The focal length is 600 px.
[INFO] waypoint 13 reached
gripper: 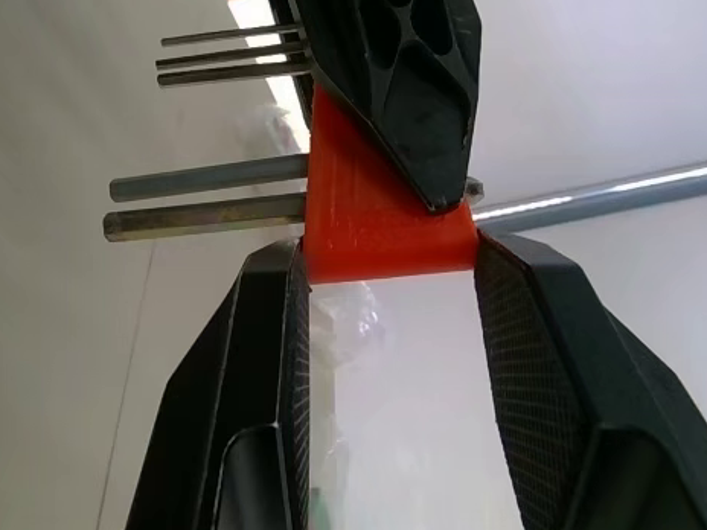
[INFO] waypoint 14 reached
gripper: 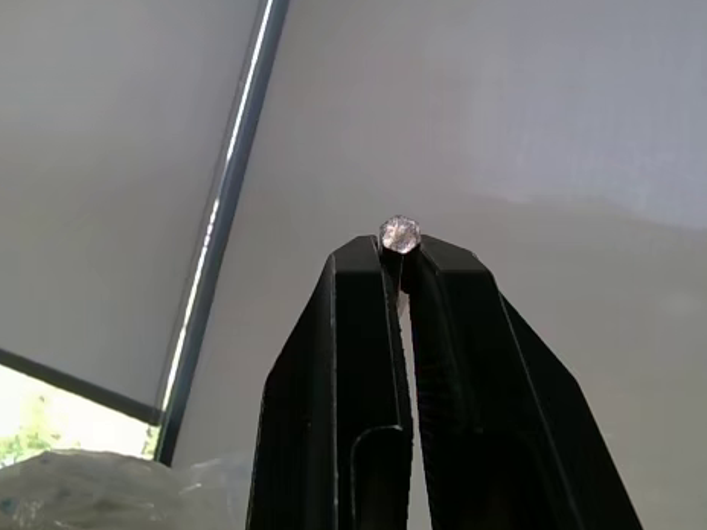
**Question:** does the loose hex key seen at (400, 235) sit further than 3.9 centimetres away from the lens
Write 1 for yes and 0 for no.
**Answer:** 1

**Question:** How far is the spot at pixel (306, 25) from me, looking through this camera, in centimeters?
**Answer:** 78.2

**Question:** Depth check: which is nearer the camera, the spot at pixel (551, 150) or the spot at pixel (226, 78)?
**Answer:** spot at pixel (551, 150)

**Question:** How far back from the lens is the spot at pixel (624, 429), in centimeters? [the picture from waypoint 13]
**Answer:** 6.1

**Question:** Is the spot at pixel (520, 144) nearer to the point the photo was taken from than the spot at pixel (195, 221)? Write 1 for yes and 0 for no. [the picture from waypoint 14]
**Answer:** 1

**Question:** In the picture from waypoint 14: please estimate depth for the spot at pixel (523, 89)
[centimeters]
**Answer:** 69.4

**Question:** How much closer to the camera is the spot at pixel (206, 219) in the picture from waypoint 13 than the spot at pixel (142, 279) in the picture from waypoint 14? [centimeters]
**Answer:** 73.5

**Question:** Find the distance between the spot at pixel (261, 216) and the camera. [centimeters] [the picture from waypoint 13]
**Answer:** 10.1

